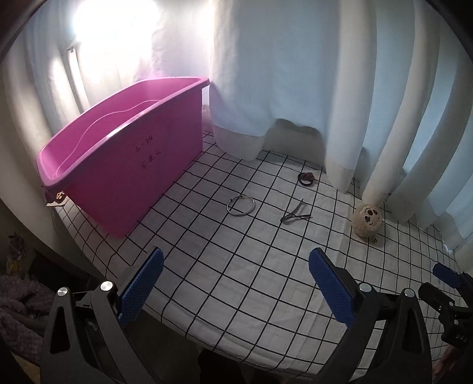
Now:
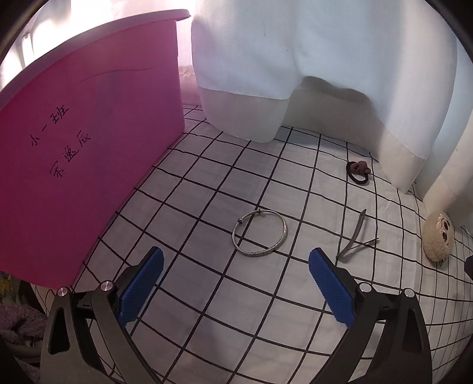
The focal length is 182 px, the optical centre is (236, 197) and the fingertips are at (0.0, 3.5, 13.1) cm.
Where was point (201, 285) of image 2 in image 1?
[209, 228]
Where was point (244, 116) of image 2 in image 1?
[238, 144]
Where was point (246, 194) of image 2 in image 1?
[235, 187]
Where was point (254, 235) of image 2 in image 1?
[237, 207]
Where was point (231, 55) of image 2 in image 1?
[232, 111]
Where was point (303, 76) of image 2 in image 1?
[276, 119]
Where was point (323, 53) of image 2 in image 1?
[289, 104]
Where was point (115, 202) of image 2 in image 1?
[163, 187]
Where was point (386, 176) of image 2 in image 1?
[330, 182]
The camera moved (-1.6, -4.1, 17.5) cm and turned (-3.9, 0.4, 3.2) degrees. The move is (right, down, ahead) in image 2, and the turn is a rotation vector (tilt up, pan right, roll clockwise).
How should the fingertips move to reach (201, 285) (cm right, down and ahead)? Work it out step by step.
In image 1: (209, 228)
Lens distortion: too large to triangulate
Depth: about 14.1 cm
Right of the camera: about -3.1 cm
Down from the camera: about 7.6 cm
From the fingertips = (right, down, depth) - fingertips = (-3.1, 7.6, 14.1) - (0.0, 3.5, 13.1) = (-3.1, 4.1, 1.0) cm
Between the fingers? no
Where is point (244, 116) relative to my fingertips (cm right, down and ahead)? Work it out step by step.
In image 1: (238, 144)
Lens distortion: too large to triangulate
Depth: about 22.4 cm
Right of the camera: about 1.0 cm
Down from the camera: about -10.8 cm
From the fingertips = (right, down, depth) - fingertips = (1.0, -10.8, 22.4) - (0.0, 3.5, 13.1) = (1.0, -14.3, 9.3) cm
Between the fingers? no
